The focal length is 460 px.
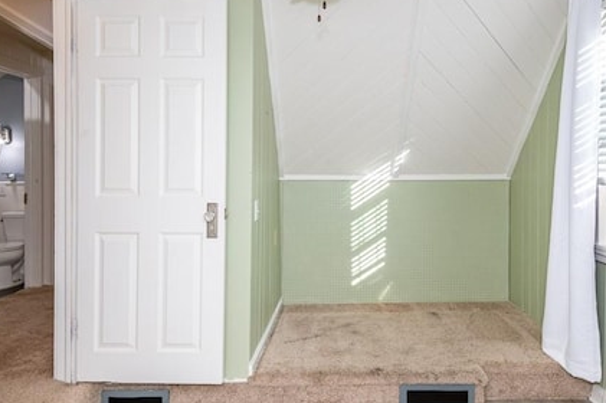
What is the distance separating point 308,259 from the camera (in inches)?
152

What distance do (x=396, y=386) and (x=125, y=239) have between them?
1.65 metres

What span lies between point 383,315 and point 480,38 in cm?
213

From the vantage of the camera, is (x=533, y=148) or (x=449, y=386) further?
(x=533, y=148)

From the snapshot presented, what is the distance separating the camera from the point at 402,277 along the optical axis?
384 centimetres

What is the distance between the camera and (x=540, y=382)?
102 inches

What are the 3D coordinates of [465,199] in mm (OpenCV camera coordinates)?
(1375, -21, 3785)

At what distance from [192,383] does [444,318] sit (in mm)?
1895

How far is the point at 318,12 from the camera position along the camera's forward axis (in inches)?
107

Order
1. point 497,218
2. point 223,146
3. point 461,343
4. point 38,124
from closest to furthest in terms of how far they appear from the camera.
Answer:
point 223,146
point 461,343
point 497,218
point 38,124

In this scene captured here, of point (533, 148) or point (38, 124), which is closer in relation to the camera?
point (533, 148)

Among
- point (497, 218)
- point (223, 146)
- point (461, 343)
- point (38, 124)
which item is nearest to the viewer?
point (223, 146)

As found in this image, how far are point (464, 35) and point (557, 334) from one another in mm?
1884

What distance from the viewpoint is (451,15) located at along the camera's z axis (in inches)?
107

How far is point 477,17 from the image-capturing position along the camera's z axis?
8.91ft

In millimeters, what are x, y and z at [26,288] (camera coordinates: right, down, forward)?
(-2535, 790, 4442)

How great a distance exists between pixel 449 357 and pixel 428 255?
3.92 ft

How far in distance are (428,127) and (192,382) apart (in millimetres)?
2293

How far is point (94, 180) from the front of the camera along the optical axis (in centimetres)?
244

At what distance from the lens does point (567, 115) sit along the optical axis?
7.92ft

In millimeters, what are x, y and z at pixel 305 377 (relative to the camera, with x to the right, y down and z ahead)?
(22, 963, 2586)

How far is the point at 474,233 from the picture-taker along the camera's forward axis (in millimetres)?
3795

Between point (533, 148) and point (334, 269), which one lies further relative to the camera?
point (334, 269)
